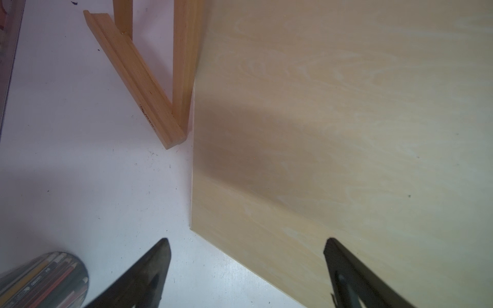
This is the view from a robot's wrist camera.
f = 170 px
(1) What's the approach distance from the fingertips to the large pale wooden board at (343, 138), in inches?
Solution: Measured along the approach axis, the fingertips are short of the large pale wooden board at (343, 138) by 1.9 in.
(2) What's the approach distance from the fingertips to the pale wooden easel, in inches?
Solution: Measured along the approach axis, the fingertips are short of the pale wooden easel by 5.5 in.
(3) For alignment with the pale wooden easel, what lateral step should the arm take, in inches?
Solution: In the left-right direction, the pale wooden easel is displaced from the claw by 3.8 in to the left.
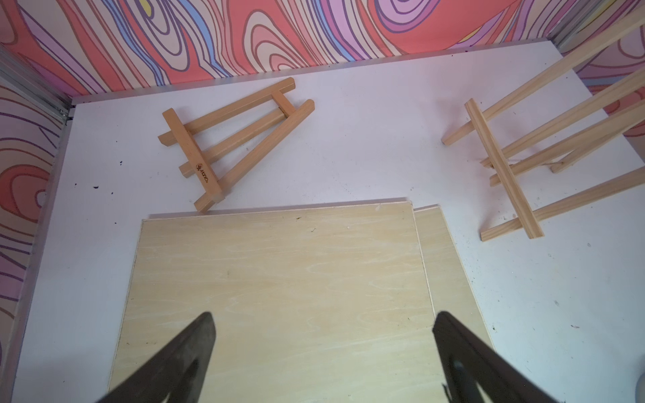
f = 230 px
(4) What's the approach distance from the fingertips to the large pale wooden board at (310, 284), in inches?
Solution: Measured along the approach axis, the fingertips are short of the large pale wooden board at (310, 284) by 7.7 in.
(5) What's the approach distance from the fingertips to the small brown easel at (182, 132), in inches?
Solution: Measured along the approach axis, the fingertips are short of the small brown easel at (182, 132) by 13.1 in.
(6) For alignment with the large pale wooden board at (310, 284), what lateral step should the arm take, in inches?
Solution: In the left-right direction, the large pale wooden board at (310, 284) is displaced from the claw by 0.8 in to the left.
